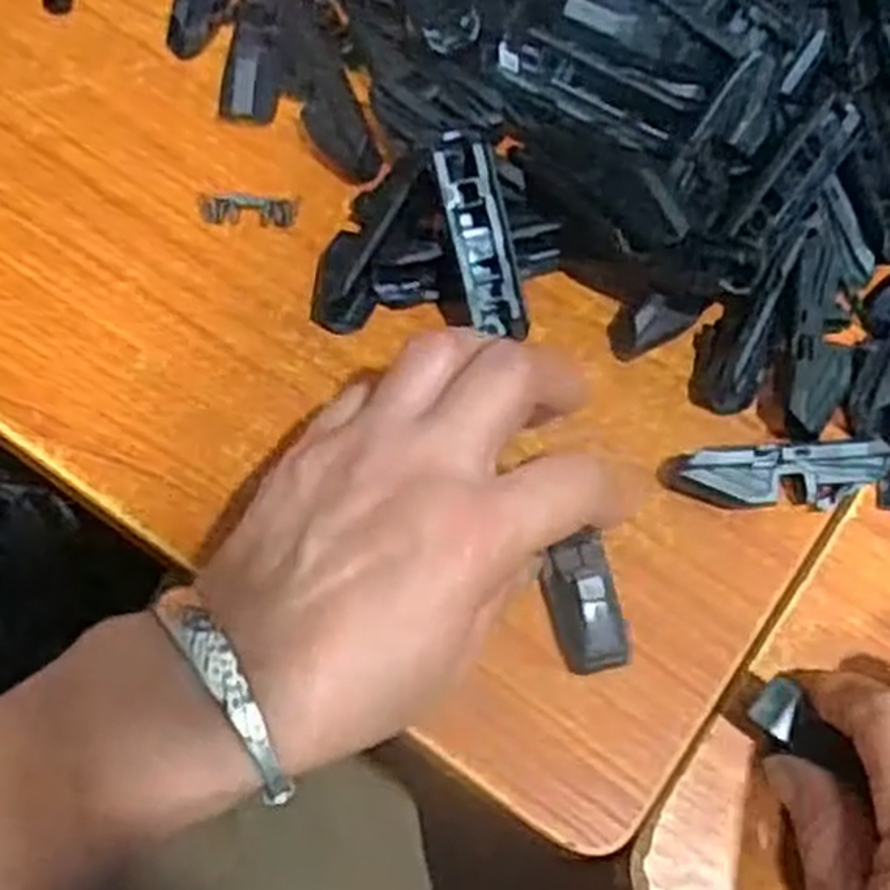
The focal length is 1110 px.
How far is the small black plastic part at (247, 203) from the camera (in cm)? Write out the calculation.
Opposite edges: (199, 207), (298, 212)
Physical size ≈ 3.7 cm
Size in pixels = √((298 − 199)² + (212 − 207)²) = 99 px
Depth = focal length × physical size / size in pixels = 1110 × 3.7 / 99 = 41.5 cm
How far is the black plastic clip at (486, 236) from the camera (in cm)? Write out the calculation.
Opposite edges: (457, 132), (500, 336)
Physical size ≈ 7.3 cm
Size in pixels = √((500 − 457)² + (336 − 132)²) = 208 px
Depth = focal length × physical size / size in pixels = 1110 × 7.3 / 208 = 39.0 cm
